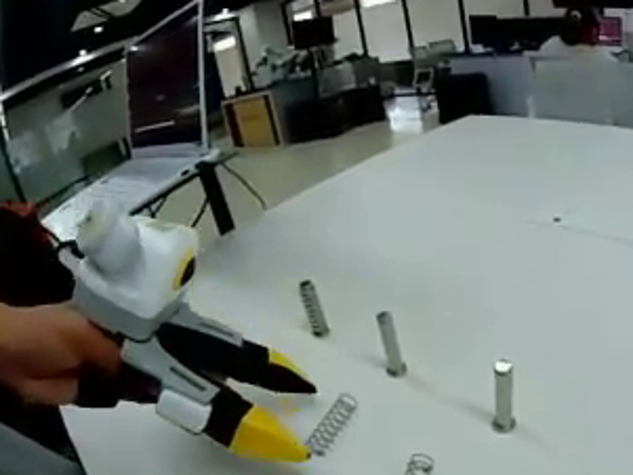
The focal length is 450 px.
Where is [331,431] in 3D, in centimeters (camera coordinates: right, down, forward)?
(0.8, 14.4, 31.0)

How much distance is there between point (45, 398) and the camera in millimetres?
251

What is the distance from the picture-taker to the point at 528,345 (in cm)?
33.4

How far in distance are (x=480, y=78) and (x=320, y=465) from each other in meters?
4.758

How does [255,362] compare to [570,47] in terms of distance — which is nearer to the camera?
[255,362]

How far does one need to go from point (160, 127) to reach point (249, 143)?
191.45 inches

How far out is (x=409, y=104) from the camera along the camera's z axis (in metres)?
5.337

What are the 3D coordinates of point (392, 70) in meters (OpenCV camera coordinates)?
(0.912, -2.249, 5.584)

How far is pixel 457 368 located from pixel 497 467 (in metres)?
0.104

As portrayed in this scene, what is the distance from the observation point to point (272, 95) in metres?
4.995

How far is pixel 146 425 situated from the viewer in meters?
0.374

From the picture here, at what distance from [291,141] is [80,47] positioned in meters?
3.386

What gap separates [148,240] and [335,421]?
0.191 m

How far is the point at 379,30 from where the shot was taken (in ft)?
18.875

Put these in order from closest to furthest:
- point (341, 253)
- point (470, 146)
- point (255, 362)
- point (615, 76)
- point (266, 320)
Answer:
point (255, 362) → point (266, 320) → point (341, 253) → point (470, 146) → point (615, 76)

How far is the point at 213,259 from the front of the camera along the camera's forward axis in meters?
0.686

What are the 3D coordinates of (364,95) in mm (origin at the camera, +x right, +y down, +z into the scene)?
(529, -1741, 5225)

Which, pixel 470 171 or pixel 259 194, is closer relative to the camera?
pixel 470 171

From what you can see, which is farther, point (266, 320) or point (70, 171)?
point (70, 171)

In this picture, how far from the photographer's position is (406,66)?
555.1 centimetres

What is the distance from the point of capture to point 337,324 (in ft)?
1.432

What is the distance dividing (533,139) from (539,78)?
0.423 m

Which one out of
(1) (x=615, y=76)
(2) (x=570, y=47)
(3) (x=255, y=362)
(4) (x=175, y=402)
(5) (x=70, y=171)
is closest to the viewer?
(4) (x=175, y=402)
